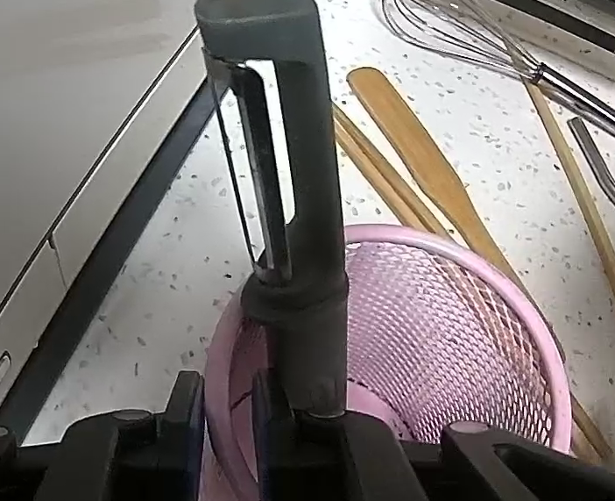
How far apart are the point at [460, 405] and the point at [368, 34] in real space, point to point? Report lengths in mm. A rough figure will do. Just the number.
245
How far away does the point at [160, 403] sit from the point where this was shot? Report lengths in mm. A rough figure will do. Just the number.
231
distance camera the point at [368, 34]
Report lengths in mm. A rough figure will do. Just the number.
362
